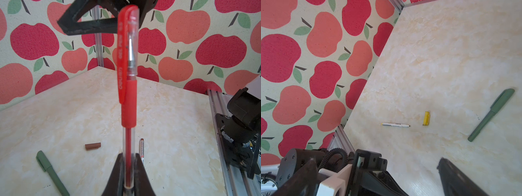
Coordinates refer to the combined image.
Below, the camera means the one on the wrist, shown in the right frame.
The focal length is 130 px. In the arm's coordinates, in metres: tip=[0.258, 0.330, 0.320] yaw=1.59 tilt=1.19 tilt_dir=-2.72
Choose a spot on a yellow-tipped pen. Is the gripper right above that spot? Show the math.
Yellow-tipped pen: at (395, 124)
Spot straight below the gripper: (476, 177)
Error right in the image ≈ -0.196 m
Error up in the image ≈ 0.154 m
Image right, in the arm's axes = (cos(yaw), sin(yaw)) = (cos(1.59), sin(1.59)) = (-0.019, 1.000)
Image up, in the arm's axes = (-sin(yaw), cos(yaw)) = (-1.000, -0.019)
Move = error right × image right + error up × image up = -0.196 × (-0.019, 1.000) + 0.154 × (-1.000, -0.019) = (-0.150, -0.199) m
New position = tip + move = (0.258, 0.330) + (-0.150, -0.199) = (0.108, 0.131) m
Distance to move = √((-0.150)² + (-0.199)²) = 0.249 m
Lined up (within 0.02 m)? 0.249 ≥ 0.02, so no
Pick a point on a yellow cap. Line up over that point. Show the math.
Yellow cap: at (426, 118)
Spot straight below the gripper: (476, 177)
Error right in the image ≈ -0.078 m
Error up in the image ≈ 0.144 m
Image right, in the arm's axes = (cos(yaw), sin(yaw)) = (cos(1.59), sin(1.59)) = (-0.019, 1.000)
Image up, in the arm's axes = (-sin(yaw), cos(yaw)) = (-1.000, -0.019)
Move = error right × image right + error up × image up = -0.078 × (-0.019, 1.000) + 0.144 × (-1.000, -0.019) = (-0.143, -0.081) m
New position = tip + move = (0.258, 0.330) + (-0.143, -0.081) = (0.115, 0.249) m
Distance to move = √((-0.143)² + (-0.081)²) = 0.164 m
Already lined up (within 0.02 m)? 0.164 ≥ 0.02, so no
